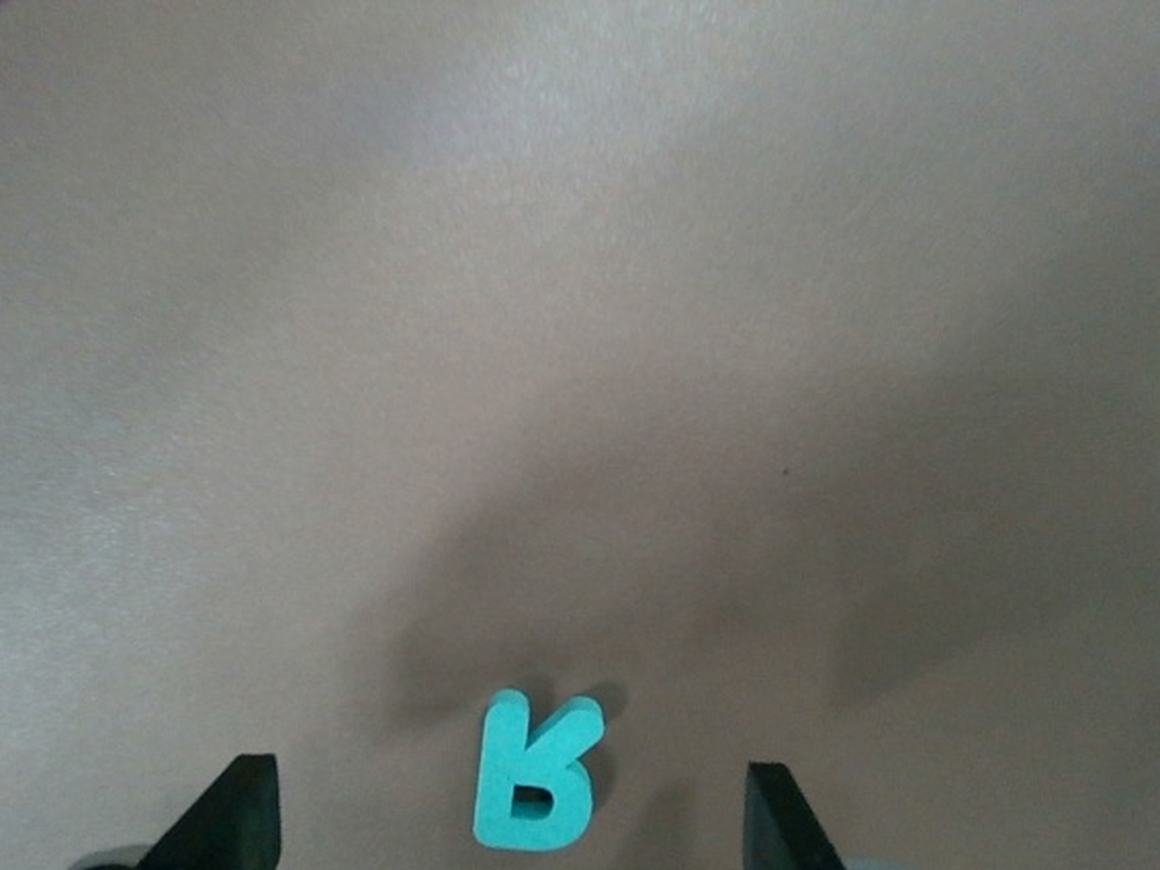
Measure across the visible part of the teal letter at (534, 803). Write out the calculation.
Real size ≈ 2.9 cm
Endpoints: (529, 850), (544, 720)
Size in pixels = sqrt((544 - 529)^2 + (850 - 720)^2) = 131 px
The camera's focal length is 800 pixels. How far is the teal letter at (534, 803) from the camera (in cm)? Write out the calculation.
Distance from the camera = focal length * real size / size in pixels = 800 * 2.9 / 131 = 17.7 cm
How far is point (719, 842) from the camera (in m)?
0.182
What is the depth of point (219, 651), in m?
0.170
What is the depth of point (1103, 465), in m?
0.173
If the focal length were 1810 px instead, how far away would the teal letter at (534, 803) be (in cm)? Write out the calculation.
Distance from the camera = focal length * real size / size in pixels = 1810 * 2.9 / 131 = 40.1 cm
